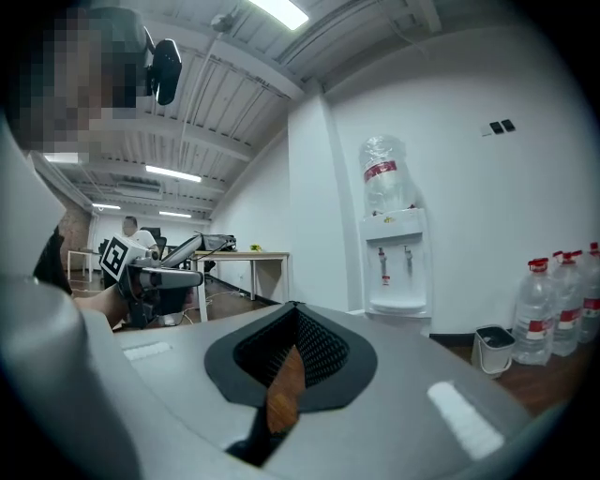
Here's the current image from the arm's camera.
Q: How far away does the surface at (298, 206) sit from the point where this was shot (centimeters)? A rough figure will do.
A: It's 129cm away.
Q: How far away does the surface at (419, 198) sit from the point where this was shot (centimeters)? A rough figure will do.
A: It's 78cm away.
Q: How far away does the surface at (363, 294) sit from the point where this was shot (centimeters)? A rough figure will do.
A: It's 101cm away.
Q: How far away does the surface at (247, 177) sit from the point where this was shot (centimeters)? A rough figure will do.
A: It's 291cm away.
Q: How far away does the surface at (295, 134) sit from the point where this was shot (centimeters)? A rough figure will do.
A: It's 144cm away.
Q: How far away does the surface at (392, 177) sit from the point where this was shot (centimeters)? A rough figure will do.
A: It's 58cm away.
